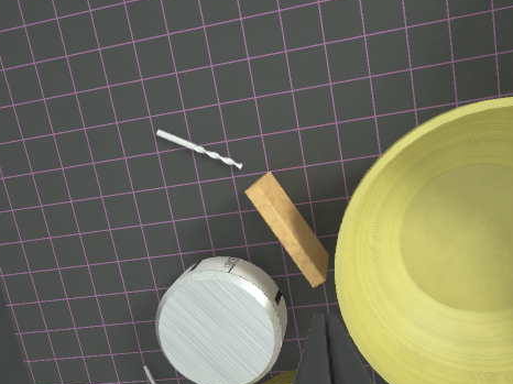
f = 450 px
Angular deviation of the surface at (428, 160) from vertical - 52 degrees
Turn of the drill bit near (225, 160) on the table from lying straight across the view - 20 degrees
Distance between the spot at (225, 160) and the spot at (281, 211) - 6 centimetres
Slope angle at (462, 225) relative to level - 0 degrees
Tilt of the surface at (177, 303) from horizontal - 0 degrees
